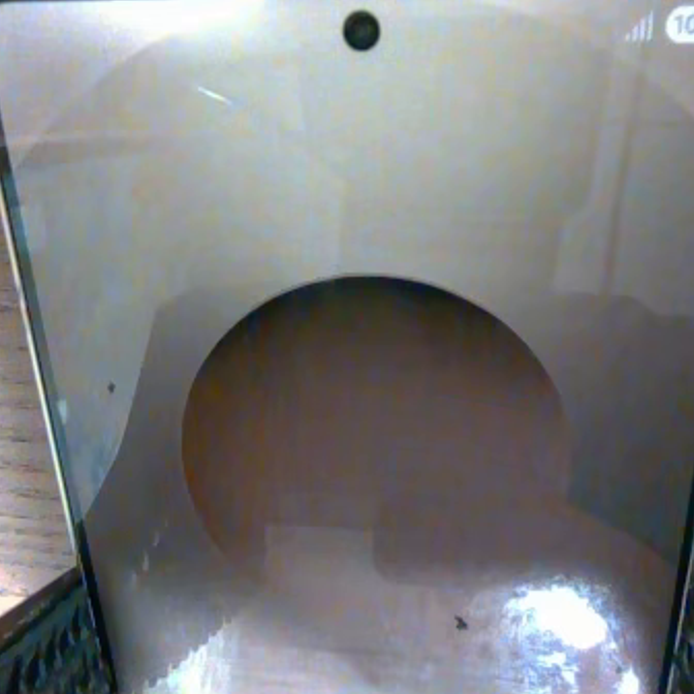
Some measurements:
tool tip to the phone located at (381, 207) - 0.056 m
